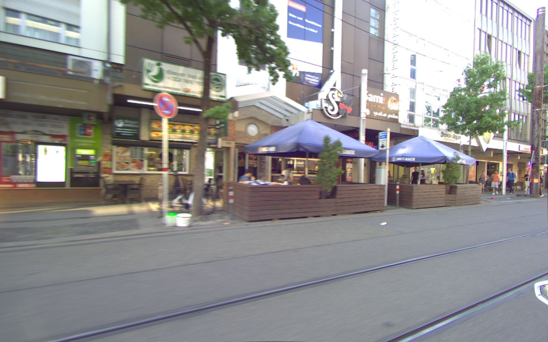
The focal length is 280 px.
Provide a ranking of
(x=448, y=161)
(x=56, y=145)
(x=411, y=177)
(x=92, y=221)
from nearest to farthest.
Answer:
(x=92, y=221), (x=56, y=145), (x=448, y=161), (x=411, y=177)

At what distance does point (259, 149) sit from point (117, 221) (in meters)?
5.32

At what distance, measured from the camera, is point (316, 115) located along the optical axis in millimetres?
12480

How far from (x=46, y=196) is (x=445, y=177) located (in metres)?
16.3

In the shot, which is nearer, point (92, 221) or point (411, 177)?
point (92, 221)

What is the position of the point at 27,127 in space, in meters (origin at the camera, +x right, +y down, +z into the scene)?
(-8.36, -1.46, 9.44)

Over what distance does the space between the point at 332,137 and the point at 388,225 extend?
3.78 meters

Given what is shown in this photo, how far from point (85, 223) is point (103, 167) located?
438 cm

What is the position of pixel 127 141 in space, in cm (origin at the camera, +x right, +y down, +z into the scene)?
(-574, -117, 1087)

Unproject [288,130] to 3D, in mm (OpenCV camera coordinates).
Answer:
(478, -1558, 10600)

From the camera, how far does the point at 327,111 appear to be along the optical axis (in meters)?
12.8

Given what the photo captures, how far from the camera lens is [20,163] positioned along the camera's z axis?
13661 mm

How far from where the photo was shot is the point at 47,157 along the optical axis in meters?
9.76

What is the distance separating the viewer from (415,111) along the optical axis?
67.3 feet

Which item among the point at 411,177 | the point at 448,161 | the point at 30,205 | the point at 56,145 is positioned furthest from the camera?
the point at 411,177

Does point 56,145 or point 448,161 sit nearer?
point 56,145

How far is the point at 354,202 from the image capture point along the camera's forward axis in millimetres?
10061

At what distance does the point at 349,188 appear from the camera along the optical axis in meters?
9.83

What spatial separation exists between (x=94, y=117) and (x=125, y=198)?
3.16 m

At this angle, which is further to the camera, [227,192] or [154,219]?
[227,192]

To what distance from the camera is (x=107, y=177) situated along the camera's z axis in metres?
10.7

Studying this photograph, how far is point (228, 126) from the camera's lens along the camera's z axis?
1289cm

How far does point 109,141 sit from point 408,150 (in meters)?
13.5
